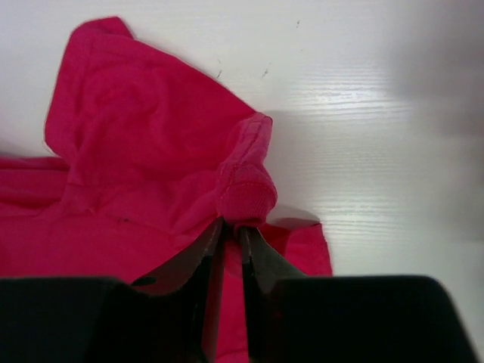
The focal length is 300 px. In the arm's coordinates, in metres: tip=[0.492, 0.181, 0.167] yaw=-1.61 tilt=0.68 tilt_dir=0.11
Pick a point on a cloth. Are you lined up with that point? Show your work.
Cloth: pixel (162, 151)
Spot straight below the gripper: (233, 222)
Error right in the image ~ -0.081 m
Error up in the image ~ 0.025 m
Image right, in the arm's axes = (cos(yaw), sin(yaw)) = (cos(-1.61), sin(-1.61)) = (-0.039, -0.999)
Image up, in the arm's axes = (-sin(yaw), cos(yaw)) = (0.999, -0.039)
Move = error right * image right + error up * image up = -0.081 * (-0.039, -0.999) + 0.025 * (0.999, -0.039) = (0.028, 0.080) m
Target = tip + move = (0.492, 0.181) + (0.028, 0.080) = (0.520, 0.261) m
Distance to move = sqrt(0.028**2 + 0.080**2) = 0.085 m
Lined up (within 0.02 m)? 0.085 >= 0.02, so no
